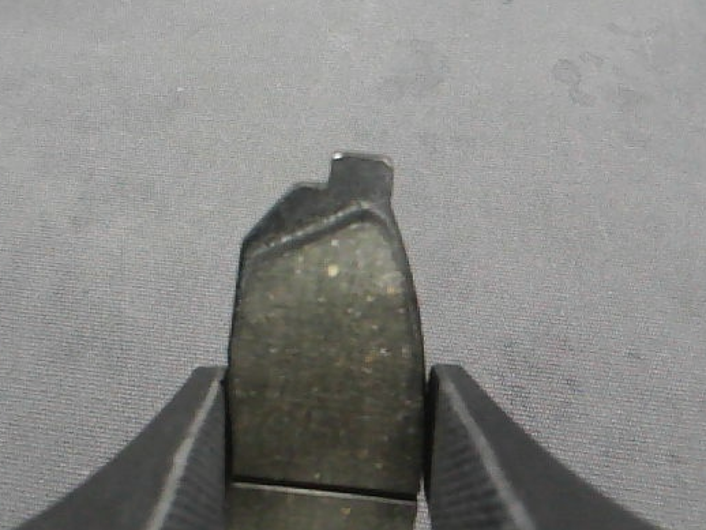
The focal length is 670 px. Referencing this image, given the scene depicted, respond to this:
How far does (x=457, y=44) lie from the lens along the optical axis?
0.49m

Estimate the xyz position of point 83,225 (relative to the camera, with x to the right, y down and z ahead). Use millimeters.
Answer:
(-165, -24, 409)

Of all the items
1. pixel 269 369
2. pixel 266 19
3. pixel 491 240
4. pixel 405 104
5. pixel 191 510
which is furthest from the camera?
pixel 266 19

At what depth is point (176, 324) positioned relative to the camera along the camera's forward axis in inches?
14.65

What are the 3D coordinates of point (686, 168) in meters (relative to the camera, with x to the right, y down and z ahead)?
(0.208, -0.061, 0.433)

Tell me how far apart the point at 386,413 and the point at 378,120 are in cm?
35.8

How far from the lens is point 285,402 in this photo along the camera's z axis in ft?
0.38

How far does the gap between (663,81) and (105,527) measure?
49.5cm

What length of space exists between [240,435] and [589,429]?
0.891 feet

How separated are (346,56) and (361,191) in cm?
38.7

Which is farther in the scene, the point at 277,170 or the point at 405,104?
the point at 405,104

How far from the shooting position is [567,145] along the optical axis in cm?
44.1

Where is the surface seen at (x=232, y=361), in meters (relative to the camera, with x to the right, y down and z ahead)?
(-0.021, 0.017, 0.115)

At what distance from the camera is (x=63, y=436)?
1.118 feet

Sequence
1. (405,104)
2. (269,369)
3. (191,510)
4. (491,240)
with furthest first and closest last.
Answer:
(405,104), (491,240), (269,369), (191,510)

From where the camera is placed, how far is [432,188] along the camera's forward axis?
42.2 cm

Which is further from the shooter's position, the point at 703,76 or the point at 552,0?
the point at 552,0

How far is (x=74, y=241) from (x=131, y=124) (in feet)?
0.32

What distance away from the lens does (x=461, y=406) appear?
4.00 inches

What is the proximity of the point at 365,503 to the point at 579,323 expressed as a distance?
283 millimetres

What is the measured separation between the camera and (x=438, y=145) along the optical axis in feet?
1.45

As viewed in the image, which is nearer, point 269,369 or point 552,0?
point 269,369

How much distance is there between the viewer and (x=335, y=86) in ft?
1.54
